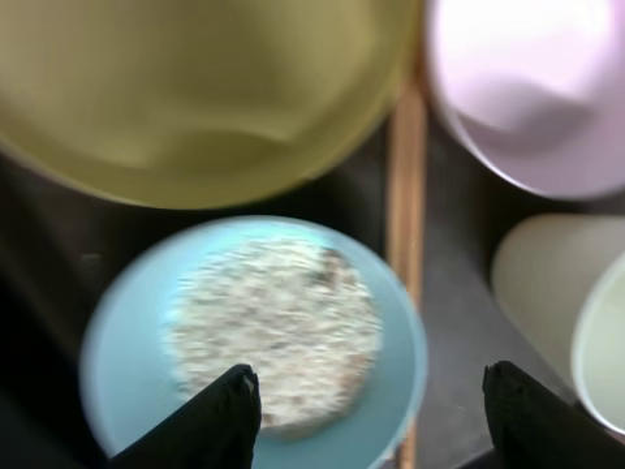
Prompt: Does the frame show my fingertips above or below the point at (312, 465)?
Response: above

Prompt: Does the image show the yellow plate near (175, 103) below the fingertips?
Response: no

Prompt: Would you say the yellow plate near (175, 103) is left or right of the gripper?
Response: left

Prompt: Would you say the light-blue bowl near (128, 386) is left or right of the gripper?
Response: left

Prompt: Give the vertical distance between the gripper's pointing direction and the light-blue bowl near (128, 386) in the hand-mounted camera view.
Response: down 4.4 centimetres

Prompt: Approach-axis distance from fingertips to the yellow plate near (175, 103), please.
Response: 11.0 centimetres

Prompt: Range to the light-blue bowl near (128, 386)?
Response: 15.2 centimetres

